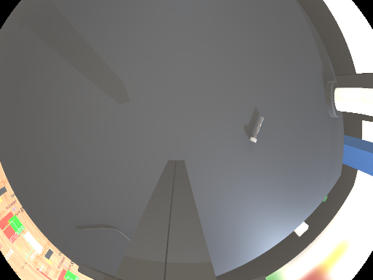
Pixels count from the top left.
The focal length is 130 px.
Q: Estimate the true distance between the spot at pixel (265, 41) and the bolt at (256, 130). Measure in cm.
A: 14.8 centimetres
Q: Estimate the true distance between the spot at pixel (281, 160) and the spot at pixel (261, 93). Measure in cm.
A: 11.7 centimetres
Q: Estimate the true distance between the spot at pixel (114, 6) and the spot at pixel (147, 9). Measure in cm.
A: 6.0 centimetres
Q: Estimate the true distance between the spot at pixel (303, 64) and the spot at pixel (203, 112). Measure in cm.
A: 23.6 centimetres
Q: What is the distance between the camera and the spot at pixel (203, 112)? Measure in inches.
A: 6.3 inches
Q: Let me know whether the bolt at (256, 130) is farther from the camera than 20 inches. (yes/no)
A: No
